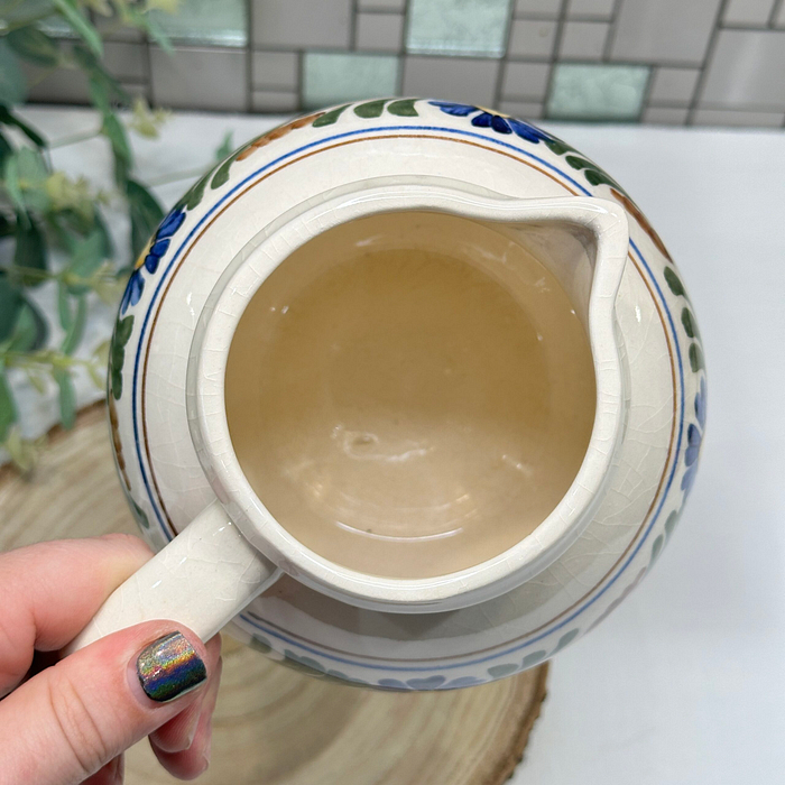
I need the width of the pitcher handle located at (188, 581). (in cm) 2.4 cm
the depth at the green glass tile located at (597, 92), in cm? 56.8 cm
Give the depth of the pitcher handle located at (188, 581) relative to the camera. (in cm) 30.9 cm
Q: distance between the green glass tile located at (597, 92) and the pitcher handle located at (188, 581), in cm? 33.7 cm
